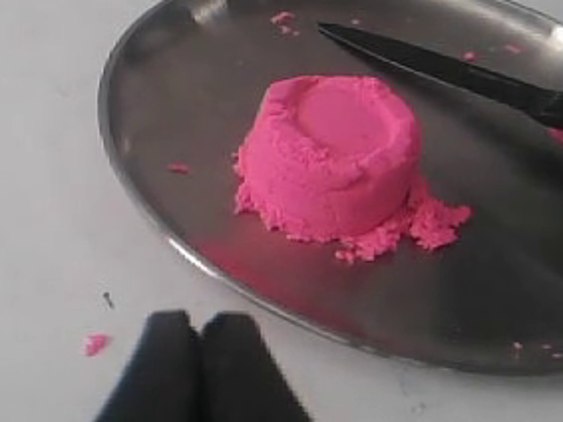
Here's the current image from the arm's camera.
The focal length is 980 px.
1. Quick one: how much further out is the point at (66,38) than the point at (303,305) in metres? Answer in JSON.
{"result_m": 0.120}
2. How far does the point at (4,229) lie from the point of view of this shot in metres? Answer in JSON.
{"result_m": 0.363}
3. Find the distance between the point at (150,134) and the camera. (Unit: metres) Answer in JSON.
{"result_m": 0.400}
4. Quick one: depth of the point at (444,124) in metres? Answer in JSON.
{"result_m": 0.463}
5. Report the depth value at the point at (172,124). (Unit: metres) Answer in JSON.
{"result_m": 0.412}
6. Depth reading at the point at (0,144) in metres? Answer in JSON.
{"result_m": 0.401}
